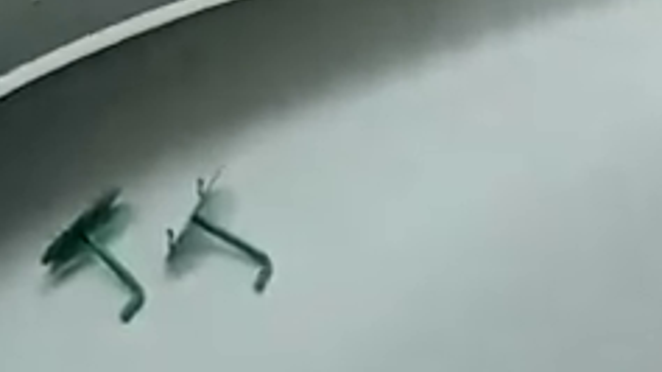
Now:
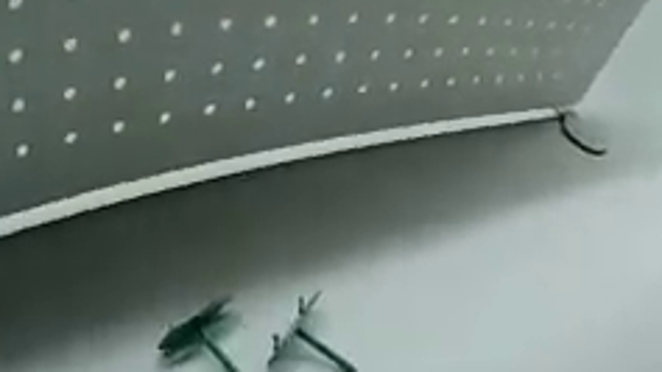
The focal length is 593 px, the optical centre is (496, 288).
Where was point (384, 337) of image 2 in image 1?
[305, 213]
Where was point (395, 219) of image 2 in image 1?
[323, 66]
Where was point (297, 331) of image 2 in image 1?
[196, 220]
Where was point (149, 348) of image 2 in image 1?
[36, 262]
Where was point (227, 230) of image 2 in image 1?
[124, 105]
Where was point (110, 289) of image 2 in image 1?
out of view
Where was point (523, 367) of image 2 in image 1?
[471, 238]
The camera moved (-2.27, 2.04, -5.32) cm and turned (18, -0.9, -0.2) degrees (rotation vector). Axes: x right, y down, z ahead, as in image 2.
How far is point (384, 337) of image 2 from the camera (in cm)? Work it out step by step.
Match in image 1: (305, 213)
Lens distortion: too large to triangulate
Depth by eye ≈ 30.3 cm
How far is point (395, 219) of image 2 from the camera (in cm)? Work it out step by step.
Match in image 1: (323, 66)
Lens distortion: too large to triangulate
Depth by eye ≈ 36.1 cm
